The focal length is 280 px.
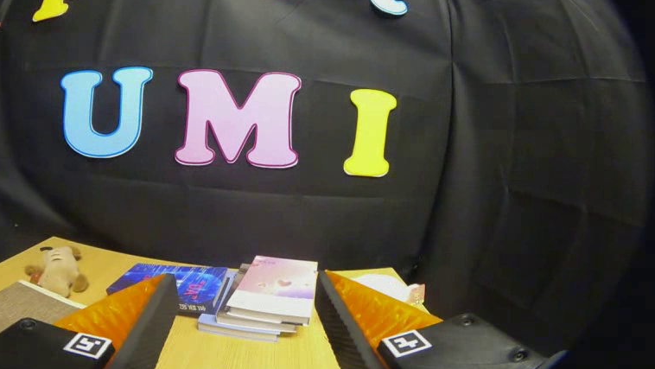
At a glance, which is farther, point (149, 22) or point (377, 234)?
point (377, 234)

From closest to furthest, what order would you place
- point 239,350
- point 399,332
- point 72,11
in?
point 399,332 → point 239,350 → point 72,11

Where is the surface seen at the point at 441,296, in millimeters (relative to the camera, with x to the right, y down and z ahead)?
(485, 510, 994)

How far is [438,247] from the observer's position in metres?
1.05

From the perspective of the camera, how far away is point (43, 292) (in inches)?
8.66

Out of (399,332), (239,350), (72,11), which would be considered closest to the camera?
(399,332)

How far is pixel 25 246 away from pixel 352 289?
4.234 feet

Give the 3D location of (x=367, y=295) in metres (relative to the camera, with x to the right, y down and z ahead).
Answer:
(0.022, 0.060, 0.125)

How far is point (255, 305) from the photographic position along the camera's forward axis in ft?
1.53

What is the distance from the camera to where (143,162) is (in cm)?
71.1

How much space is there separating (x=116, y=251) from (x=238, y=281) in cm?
53.5

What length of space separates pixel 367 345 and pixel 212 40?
89.5cm

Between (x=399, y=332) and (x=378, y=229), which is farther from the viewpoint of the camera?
(x=378, y=229)

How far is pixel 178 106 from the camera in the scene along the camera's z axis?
0.71 meters

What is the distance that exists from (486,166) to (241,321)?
0.92 m

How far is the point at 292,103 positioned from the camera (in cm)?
80.8

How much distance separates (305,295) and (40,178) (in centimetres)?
98.4

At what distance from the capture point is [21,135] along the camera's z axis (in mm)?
546

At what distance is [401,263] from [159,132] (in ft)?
3.29

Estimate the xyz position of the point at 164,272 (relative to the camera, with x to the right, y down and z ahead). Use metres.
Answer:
(-0.372, 0.255, 0.569)

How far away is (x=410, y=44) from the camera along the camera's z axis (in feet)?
2.92

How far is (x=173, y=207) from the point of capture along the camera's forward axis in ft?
2.50

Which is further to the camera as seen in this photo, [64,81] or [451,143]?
[451,143]
